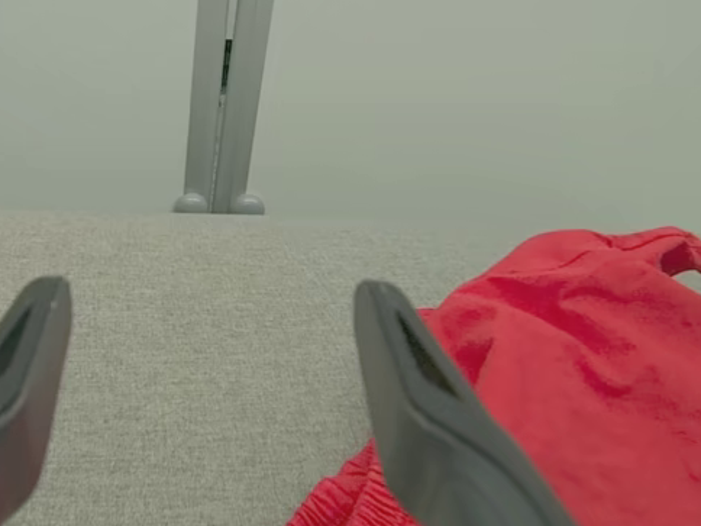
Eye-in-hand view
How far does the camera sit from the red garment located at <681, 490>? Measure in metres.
0.281 metres
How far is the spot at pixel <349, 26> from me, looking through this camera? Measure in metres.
0.766 metres
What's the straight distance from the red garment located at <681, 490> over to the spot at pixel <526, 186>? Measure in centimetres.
69.0 centimetres
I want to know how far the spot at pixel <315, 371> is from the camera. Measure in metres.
0.328 metres
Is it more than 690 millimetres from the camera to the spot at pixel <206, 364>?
No
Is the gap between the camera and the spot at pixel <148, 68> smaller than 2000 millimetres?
Yes
